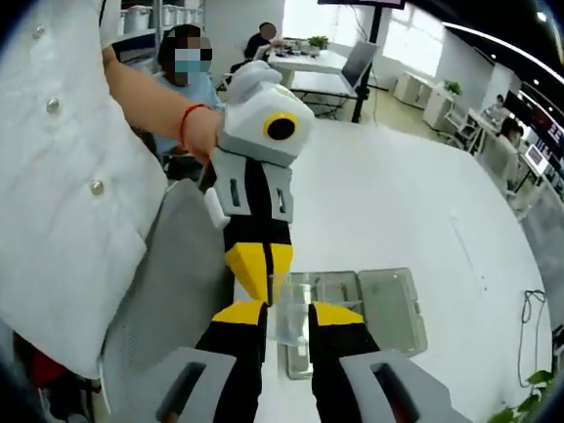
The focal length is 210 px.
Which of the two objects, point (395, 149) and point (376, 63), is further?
point (376, 63)

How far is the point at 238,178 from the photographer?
0.163 m

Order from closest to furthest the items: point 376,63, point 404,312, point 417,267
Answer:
point 404,312 < point 417,267 < point 376,63

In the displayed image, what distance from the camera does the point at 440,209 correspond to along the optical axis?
46.6 cm

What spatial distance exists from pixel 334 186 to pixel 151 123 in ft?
1.340

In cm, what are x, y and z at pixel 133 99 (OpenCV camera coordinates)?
(-22.4, -16.8, 21.7)

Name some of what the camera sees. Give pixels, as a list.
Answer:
- clear divider [290, 322]

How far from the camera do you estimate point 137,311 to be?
17.3 centimetres

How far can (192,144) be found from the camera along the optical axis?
209 millimetres

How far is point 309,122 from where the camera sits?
0.513 feet

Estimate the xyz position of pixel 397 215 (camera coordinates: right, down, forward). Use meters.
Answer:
(0.275, 0.010, 0.441)

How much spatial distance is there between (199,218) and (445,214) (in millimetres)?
608

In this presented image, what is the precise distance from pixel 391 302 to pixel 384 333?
0.184 ft

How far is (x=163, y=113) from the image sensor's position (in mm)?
227

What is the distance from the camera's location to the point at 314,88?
0.693 metres

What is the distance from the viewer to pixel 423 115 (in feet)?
9.391

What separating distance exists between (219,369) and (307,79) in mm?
973

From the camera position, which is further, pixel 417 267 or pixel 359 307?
pixel 417 267
